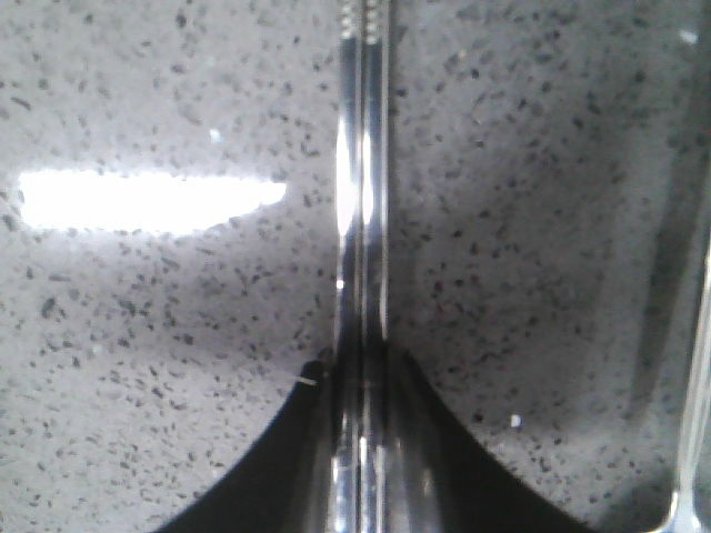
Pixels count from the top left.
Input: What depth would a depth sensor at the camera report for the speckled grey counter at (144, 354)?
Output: about 12.3 cm
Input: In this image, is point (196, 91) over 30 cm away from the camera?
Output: no
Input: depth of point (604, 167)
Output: about 11.0 cm
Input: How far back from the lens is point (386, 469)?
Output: about 13.1 cm
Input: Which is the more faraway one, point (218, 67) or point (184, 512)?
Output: point (218, 67)
